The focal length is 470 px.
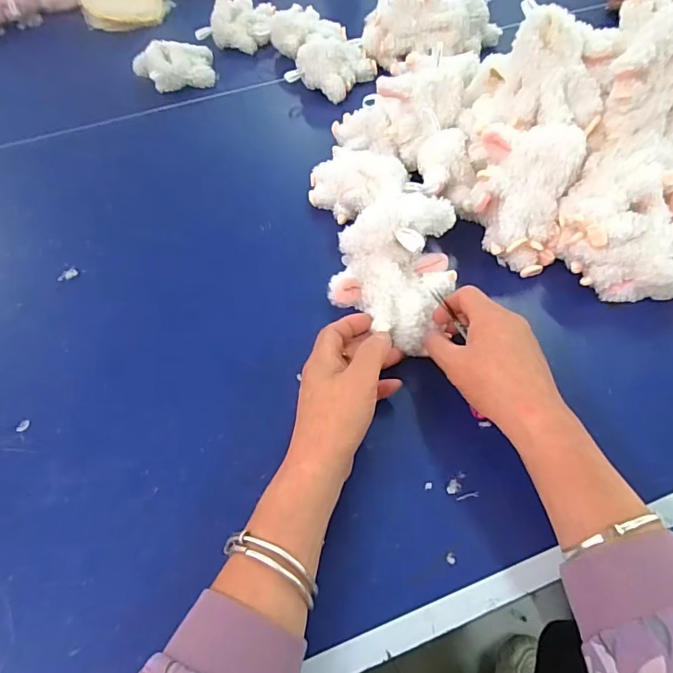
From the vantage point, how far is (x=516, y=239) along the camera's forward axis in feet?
1.520

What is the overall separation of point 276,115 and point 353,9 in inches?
17.76

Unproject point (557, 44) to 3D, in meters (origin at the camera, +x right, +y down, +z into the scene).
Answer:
(0.215, -0.284, 0.458)

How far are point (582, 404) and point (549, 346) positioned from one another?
0.203ft

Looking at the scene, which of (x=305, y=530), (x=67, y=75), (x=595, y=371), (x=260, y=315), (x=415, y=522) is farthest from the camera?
(x=67, y=75)

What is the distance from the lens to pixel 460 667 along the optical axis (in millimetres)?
768

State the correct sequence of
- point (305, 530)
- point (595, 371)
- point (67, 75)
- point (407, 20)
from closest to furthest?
point (305, 530) → point (595, 371) → point (407, 20) → point (67, 75)

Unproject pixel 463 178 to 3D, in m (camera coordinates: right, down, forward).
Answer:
(0.139, -0.173, 0.515)

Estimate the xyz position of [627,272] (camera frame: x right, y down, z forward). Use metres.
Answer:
(0.272, -0.060, 0.440)

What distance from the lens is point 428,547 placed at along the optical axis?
348 millimetres

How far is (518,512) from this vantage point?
0.356 metres

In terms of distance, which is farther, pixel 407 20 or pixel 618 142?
pixel 407 20

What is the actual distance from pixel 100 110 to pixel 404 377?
634 millimetres

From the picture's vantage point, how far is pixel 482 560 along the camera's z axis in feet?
1.108

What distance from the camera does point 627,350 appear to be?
0.429 metres

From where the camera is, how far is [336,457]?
1.062 ft

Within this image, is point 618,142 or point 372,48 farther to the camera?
point 372,48

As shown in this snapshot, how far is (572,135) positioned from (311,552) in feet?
1.401

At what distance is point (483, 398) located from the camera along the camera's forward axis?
352 millimetres

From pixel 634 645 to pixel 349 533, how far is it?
187 millimetres

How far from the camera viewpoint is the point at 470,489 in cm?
36.9

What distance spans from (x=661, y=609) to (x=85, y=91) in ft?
3.054

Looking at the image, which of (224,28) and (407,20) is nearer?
(407,20)
